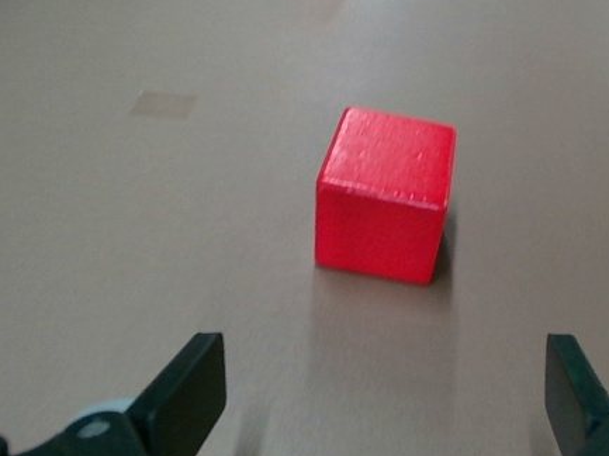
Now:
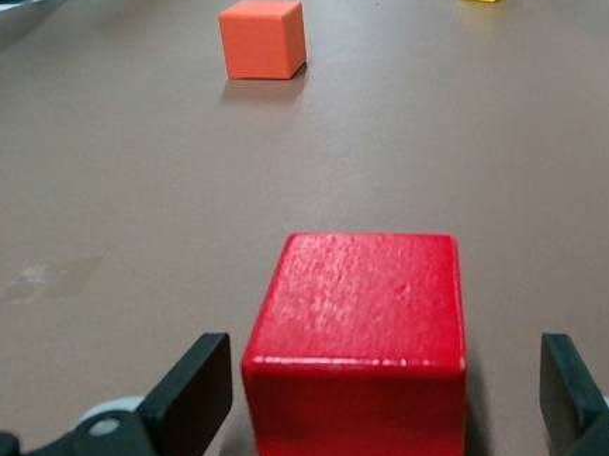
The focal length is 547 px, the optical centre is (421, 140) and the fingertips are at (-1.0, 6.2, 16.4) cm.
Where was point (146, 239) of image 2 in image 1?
[229, 88]
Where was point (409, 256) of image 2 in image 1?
[423, 136]
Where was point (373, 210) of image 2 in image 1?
[400, 97]
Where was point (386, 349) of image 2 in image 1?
[402, 187]
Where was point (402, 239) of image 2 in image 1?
[420, 124]
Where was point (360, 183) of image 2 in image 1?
[391, 72]
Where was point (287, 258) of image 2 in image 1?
[344, 122]
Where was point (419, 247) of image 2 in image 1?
[431, 131]
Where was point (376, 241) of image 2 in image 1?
[403, 122]
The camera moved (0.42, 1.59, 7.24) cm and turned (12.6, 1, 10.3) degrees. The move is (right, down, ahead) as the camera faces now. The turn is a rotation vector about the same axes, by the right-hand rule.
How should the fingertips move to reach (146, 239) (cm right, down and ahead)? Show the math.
Same point in image 1: (229, 88)
Lens distortion: small
With the camera's turn undone = (229, 88) rotated by (-12.6, -1, -10.3) degrees = (221, 245)
Parallax in x = 221 − 146 = 75 px
Pixels from centre = 221 − 421 = -200 px
Depth = (focal length × move right − pixels from centre × move ahead) ÷ parallax = (547 × 0.42 − (-200) × 7.24) ÷ 75 = (229.74 − (-1448)) ÷ 75 = 1677.74 ÷ 75 = 22.4 cm
Right of the camera = (x − centre x) × depth ÷ focal length = (146 − 421) × 22.4 ÷ 547 = -11.3 cm
Down from the camera = (y − centre y) × depth ÷ focal length = (239 − 140) × 22.4 ÷ 547 = 4.1 cm
From the fingertips = (right, down, depth) − fingertips = (-11.3, 4.1, 22.4) − (-1.0, 6.2, 16.4) = (-10.3, -2.1, 6.0) cm
Between the fingers? no
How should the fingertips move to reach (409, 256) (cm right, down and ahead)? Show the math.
Same point in image 1: (423, 136)
Lens distortion: small
With the camera's turn undone = (423, 136) rotated by (-12.6, -1, -10.3) degrees = (424, 258)
Parallax in x = 424 − 409 = 15 px
Pixels from centre = 424 − 421 = 3 px
Depth = (focal length × move right − pixels from centre × move ahead) ÷ parallax = (547 × 0.42 − 3 × 7.24) ÷ 15 = (229.74 − 21.72) ÷ 15 = 208.02 ÷ 15 = 13.9 cm
Right of the camera = (x − centre x) × depth ÷ focal length = (409 − 421) × 13.9 ÷ 547 = -0.3 cm
Down from the camera = (y − centre y) × depth ÷ focal length = (256 − 140) × 13.9 ÷ 547 = 2.9 cm
From the fingertips = (right, down, depth) − fingertips = (-0.3, 2.9, 13.9) − (-1.0, 6.2, 16.4) = (0.7, -3.3, -2.5) cm
Between the fingers? no
